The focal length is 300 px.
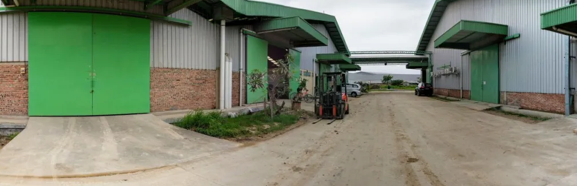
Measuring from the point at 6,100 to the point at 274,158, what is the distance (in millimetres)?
8165

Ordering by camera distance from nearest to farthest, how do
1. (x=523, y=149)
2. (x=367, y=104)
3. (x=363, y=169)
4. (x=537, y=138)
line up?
(x=363, y=169), (x=523, y=149), (x=537, y=138), (x=367, y=104)

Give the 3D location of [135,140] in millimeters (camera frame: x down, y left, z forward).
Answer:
(1061, 3406, 6983)

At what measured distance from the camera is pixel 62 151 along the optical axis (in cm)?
606

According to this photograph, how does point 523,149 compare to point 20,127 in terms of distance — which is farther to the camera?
point 20,127

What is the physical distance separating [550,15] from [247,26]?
1199 cm

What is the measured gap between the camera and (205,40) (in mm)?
11601

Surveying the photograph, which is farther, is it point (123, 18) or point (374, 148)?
point (123, 18)

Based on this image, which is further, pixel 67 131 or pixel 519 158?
pixel 67 131

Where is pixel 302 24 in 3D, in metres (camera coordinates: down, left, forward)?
(-3.24, -0.69, 13.91)

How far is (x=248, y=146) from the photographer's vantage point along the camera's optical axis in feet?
23.5

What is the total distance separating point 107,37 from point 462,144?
10223 millimetres

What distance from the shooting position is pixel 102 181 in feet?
15.7

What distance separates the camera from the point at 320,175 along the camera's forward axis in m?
4.90

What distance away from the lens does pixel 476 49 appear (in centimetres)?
1798

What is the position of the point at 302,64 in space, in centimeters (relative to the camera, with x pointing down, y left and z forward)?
(-223, -117, 2274)

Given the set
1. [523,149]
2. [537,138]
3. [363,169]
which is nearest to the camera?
[363,169]

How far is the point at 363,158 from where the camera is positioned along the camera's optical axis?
5.89m

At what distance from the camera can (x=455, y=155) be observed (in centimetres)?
594

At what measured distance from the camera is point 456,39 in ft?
55.1

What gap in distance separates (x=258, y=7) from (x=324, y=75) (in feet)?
14.4

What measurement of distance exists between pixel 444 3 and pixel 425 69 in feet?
83.4

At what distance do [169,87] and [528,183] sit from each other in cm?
1005
